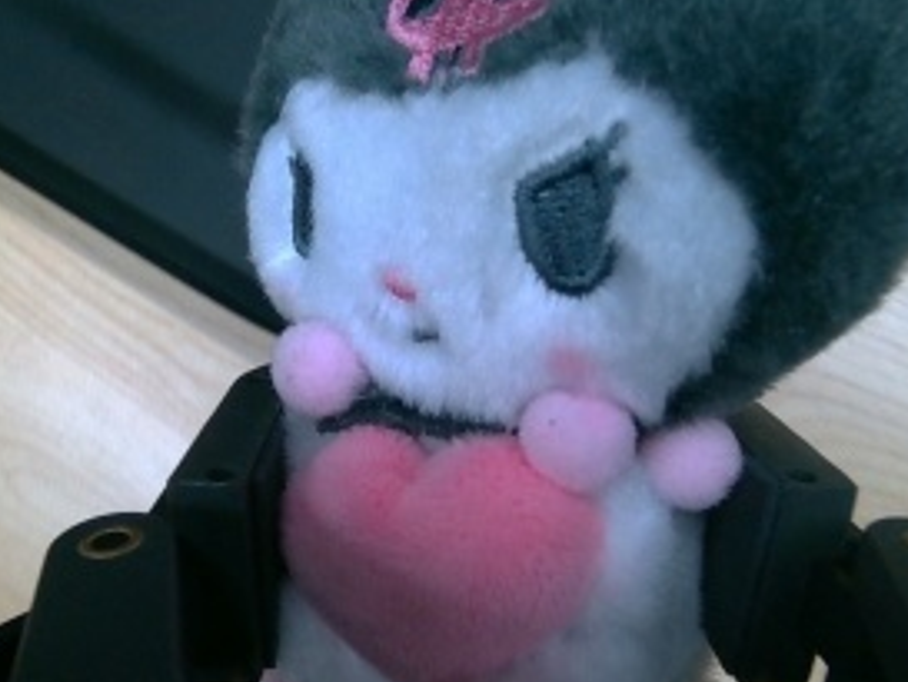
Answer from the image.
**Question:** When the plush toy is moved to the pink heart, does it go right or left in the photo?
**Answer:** left

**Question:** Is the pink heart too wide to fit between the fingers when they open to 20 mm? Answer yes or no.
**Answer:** Yes.

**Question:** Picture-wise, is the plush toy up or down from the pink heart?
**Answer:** up

